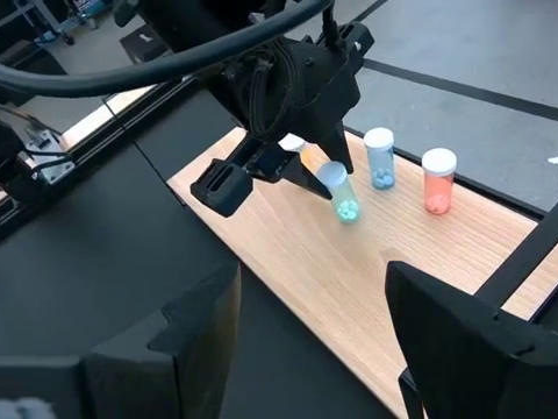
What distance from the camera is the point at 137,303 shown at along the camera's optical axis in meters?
0.443

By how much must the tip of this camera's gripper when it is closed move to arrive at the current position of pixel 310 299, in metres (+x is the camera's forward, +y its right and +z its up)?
(0.227, 0.019, -0.061)

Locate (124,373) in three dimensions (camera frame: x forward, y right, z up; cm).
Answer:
(4.2, -1.7, -1.9)

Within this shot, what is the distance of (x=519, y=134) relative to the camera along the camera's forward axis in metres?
1.510

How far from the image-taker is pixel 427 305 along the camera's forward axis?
8.1 centimetres

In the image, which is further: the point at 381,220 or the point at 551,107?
the point at 551,107

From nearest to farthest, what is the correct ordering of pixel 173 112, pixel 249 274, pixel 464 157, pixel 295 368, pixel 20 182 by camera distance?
pixel 295 368, pixel 249 274, pixel 20 182, pixel 173 112, pixel 464 157

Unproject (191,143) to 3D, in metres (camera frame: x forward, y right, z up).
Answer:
(0.610, -0.143, 0.107)

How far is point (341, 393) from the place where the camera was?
31.8 centimetres

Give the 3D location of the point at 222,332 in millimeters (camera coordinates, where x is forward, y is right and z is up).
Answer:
(83, -13, -27)

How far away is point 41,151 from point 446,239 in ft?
2.165

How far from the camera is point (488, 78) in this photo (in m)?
1.765

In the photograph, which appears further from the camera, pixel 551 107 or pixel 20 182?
pixel 551 107

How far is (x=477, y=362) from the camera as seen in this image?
0.214ft

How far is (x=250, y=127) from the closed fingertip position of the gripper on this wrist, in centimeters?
16.8

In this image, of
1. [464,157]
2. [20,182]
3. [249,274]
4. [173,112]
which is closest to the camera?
[249,274]

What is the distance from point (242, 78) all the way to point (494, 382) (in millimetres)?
225

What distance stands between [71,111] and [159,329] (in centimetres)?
323.1

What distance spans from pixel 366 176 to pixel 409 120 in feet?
4.854

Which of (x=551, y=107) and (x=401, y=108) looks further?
(x=401, y=108)

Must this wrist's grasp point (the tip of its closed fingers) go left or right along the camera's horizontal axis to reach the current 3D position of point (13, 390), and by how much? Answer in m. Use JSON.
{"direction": "left", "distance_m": 0.035}

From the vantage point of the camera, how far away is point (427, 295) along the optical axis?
8.2 centimetres

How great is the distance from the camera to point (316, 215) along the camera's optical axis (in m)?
0.392

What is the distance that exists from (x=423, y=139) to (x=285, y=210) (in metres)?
1.420

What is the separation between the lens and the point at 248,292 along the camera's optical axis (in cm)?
40.7

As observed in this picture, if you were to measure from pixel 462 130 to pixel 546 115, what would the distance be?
32.2 centimetres

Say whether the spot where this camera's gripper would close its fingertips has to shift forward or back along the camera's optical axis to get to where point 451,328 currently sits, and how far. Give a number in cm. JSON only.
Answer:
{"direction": "back", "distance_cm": 3.7}
